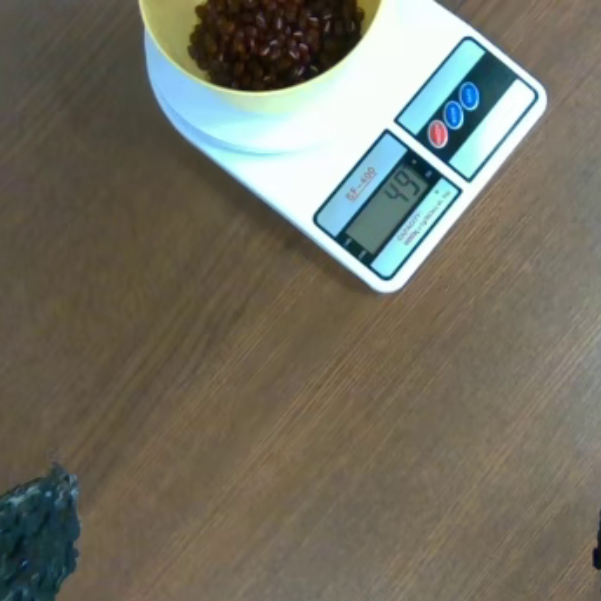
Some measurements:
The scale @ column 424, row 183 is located 25.1cm from the end effector's fingertips.
